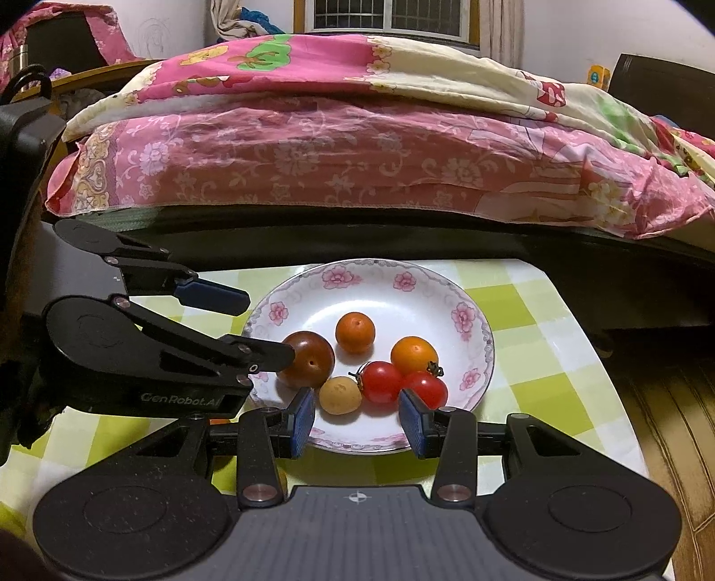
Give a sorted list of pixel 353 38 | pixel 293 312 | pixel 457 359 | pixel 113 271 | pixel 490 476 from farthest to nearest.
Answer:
pixel 353 38, pixel 293 312, pixel 457 359, pixel 490 476, pixel 113 271

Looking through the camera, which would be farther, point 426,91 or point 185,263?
point 185,263

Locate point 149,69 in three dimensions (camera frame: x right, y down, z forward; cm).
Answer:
(-33.9, -39.5, 34.0)

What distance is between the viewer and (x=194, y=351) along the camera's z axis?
129 mm

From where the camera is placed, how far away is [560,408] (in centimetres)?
21.2

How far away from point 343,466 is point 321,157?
265 mm

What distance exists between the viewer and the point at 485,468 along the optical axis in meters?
0.185

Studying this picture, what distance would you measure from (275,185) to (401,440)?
0.856 ft

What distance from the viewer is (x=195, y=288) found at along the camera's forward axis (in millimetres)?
178

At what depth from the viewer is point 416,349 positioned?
0.220 meters

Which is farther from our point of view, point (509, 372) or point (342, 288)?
point (342, 288)

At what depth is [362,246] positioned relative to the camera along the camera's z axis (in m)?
0.334

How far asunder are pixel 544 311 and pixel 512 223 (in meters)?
0.108

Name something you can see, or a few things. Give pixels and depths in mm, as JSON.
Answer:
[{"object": "dark brown tomato", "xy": [311, 360], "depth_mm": 209}, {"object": "small tan fruit", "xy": [340, 396], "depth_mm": 205}, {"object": "pink flowered quilt", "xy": [358, 147], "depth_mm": 286}, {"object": "white flowered plate", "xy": [474, 321], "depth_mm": 244}]

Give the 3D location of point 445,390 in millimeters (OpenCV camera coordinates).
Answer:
(52, 46, 194)

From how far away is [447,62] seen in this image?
0.960 feet

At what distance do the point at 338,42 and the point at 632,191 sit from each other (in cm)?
40.5

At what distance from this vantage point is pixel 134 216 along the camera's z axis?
323 mm
